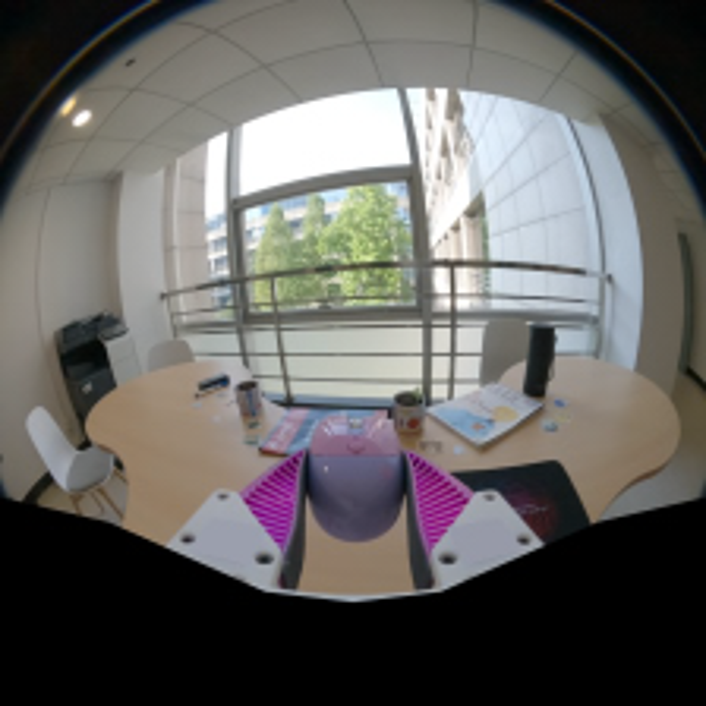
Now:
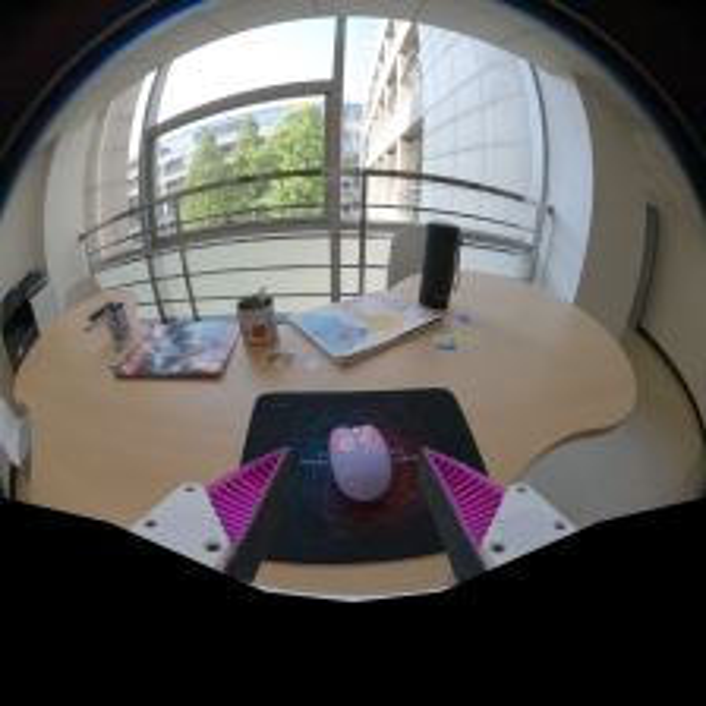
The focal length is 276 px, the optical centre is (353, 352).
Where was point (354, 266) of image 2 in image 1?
[445, 354]
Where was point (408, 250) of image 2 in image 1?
[499, 340]
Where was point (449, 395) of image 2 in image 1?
[559, 465]
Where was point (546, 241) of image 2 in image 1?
[609, 310]
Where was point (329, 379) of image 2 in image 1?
[474, 460]
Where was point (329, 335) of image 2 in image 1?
[465, 426]
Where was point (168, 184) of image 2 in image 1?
[260, 262]
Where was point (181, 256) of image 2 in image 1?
[276, 336]
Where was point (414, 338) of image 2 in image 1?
[527, 424]
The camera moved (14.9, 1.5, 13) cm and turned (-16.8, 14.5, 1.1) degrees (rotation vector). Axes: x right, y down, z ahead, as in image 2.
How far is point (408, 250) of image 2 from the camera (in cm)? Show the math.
Same point in image 1: (499, 340)
Lens distortion: too large to triangulate
Depth ≈ 128.7 cm
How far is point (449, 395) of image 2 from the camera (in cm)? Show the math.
Same point in image 1: (559, 465)
Lens distortion: too large to triangulate
Depth ≈ 40.8 cm
